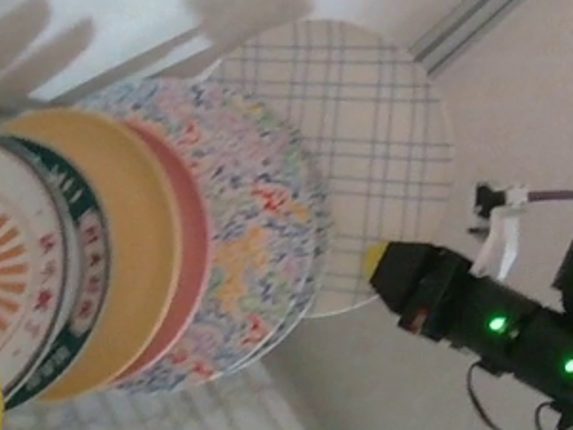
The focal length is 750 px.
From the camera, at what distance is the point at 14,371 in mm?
445

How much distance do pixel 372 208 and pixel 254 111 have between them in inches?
4.99

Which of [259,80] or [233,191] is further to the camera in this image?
[259,80]

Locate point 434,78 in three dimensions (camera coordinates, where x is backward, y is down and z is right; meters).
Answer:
(-0.834, -0.156, 0.170)

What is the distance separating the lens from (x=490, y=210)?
0.54 meters

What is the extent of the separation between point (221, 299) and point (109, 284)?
0.437ft

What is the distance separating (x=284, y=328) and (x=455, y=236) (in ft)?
0.93

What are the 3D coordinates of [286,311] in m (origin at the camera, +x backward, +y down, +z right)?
(-0.582, 0.072, 0.001)

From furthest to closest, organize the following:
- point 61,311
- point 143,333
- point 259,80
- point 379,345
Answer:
point 379,345 > point 259,80 > point 143,333 > point 61,311

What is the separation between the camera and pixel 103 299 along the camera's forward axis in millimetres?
473

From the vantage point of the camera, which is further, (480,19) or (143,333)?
(480,19)

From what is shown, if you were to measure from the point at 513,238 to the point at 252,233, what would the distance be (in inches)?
8.00

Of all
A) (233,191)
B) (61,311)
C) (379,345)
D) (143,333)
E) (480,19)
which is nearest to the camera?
(61,311)

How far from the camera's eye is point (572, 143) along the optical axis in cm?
74.0

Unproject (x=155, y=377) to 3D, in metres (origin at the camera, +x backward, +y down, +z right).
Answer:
(-0.580, 0.120, -0.096)

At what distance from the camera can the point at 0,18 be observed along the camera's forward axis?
0.55m

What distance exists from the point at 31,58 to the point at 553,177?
50.5 cm

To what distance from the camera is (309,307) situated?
60.8cm

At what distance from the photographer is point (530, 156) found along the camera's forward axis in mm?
764

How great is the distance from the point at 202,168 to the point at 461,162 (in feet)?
1.06

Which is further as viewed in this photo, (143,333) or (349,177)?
(349,177)

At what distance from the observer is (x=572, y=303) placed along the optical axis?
0.48 metres

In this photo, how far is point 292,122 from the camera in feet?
2.10
